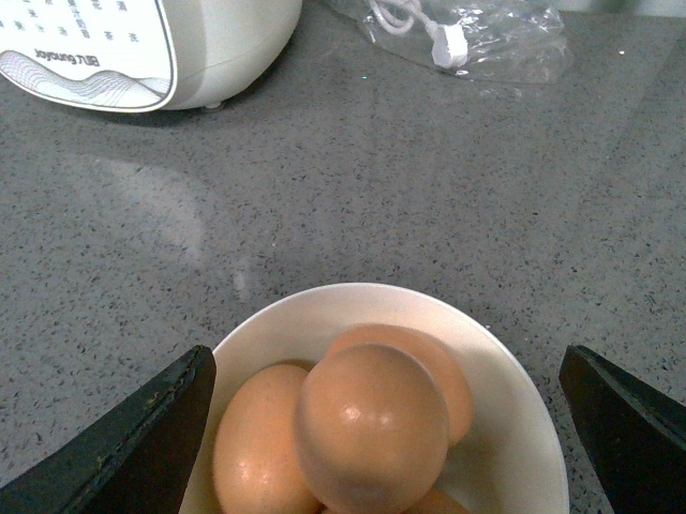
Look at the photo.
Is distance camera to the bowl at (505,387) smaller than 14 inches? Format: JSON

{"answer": true}

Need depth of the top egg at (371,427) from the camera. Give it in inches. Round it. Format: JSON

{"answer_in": 4}

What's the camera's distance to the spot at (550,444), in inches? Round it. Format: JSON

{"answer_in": 5}

